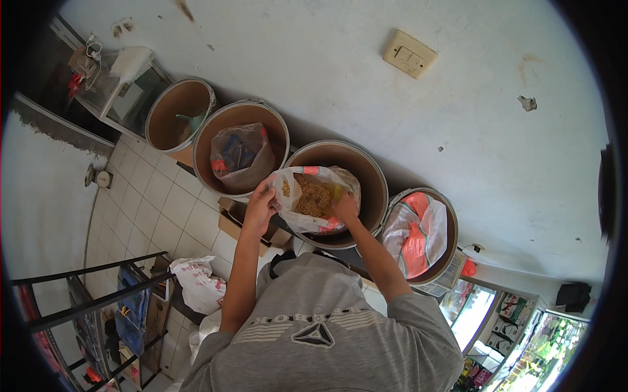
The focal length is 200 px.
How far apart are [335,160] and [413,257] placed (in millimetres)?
476

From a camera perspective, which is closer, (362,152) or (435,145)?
(435,145)

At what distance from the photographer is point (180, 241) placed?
1382 millimetres

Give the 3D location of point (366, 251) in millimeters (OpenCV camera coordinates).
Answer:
(157, 152, 516)

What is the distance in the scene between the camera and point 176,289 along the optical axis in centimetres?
117.8

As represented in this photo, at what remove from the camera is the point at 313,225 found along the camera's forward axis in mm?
591

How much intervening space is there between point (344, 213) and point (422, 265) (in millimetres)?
362

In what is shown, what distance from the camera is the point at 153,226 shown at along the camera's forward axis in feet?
4.60

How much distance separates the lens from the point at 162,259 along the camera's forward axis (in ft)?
4.17

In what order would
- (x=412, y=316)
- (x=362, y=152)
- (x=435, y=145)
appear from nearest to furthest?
(x=412, y=316)
(x=435, y=145)
(x=362, y=152)

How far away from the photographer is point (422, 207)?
614 millimetres

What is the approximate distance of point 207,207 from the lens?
144.0cm

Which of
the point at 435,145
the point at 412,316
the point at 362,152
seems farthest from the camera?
the point at 362,152

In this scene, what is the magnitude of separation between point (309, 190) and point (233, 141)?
16.77 inches

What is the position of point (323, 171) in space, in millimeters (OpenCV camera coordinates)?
(50, -81, 679)

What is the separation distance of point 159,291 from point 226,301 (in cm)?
140.1

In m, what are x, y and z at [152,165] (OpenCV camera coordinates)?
(-1.477, -0.291, 1.478)

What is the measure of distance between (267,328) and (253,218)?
9.26 inches

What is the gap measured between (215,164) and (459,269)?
1454 millimetres

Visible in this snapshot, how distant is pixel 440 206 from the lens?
2.054 feet

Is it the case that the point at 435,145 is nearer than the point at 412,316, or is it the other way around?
the point at 412,316

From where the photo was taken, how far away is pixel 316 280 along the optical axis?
0.38m
